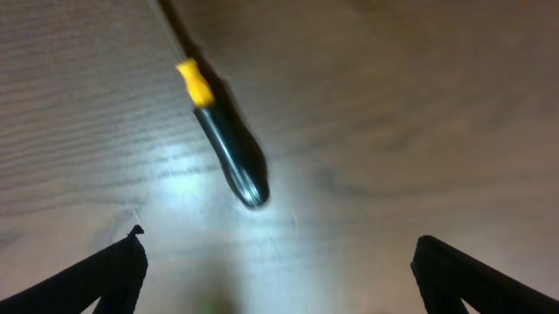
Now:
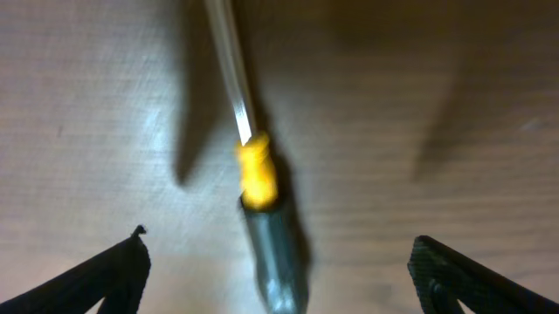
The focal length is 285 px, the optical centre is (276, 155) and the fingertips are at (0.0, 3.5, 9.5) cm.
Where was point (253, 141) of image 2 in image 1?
[184, 61]
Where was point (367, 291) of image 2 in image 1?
[318, 178]
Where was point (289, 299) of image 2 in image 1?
[253, 186]
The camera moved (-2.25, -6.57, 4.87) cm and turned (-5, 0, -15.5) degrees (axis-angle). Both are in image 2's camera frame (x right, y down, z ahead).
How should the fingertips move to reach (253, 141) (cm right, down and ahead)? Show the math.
Same point in image 1: (184, 61)
Lens distortion: small
With the camera's turn undone = (184, 61) rotated by (5, 0, 15.5) degrees = (214, 10)
Shift in y = 10 - 141 = -131 px
Pixels from centre = 10 - 155 = -145 px
Depth = (focal length · move down - pixels from centre · move ahead) / shift = (285 · (-6.57) - (-145) · 4.87) / (-131) = (-1872.45 - (-706.15)) / (-131) = -1166.3 / (-131) = 8.9 cm
Right of the camera = (x - centre x) · depth / focal length = (253 - 276) · 8.9 / 285 = -0.7 cm
Down from the camera = (y - centre y) · depth / focal length = (141 - 155) · 8.9 / 285 = -0.4 cm
Offset = (right, down, depth) - fingertips = (-0.7, -0.4, 8.9) - (0.0, 3.5, 9.5) = (-0.7, -3.9, -0.6) cm
Between the fingers? no
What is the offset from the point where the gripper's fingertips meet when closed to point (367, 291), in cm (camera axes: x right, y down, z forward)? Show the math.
Same point in image 1: (318, 178)
Lens distortion: small
With the camera's turn undone = (318, 178) rotated by (5, 0, 15.5) degrees = (313, 164)
Shift in y = 164 - 291 = -127 px
Pixels from centre = 164 - 155 = 9 px
Depth = (focal length · move down - pixels from centre · move ahead) / shift = (285 · (-6.57) - 9 · 4.87) / (-127) = (-1872.45 - 43.83) / (-127) = -1916.28 / (-127) = 15.1 cm
Right of the camera = (x - centre x) · depth / focal length = (367 - 276) · 15.1 / 285 = 4.8 cm
Down from the camera = (y - centre y) · depth / focal length = (291 - 155) · 15.1 / 285 = 7.2 cm
Offset = (right, down, depth) - fingertips = (4.8, 7.2, 15.1) - (0.0, 3.5, 9.5) = (4.8, 3.7, 5.6) cm
Between the fingers? no
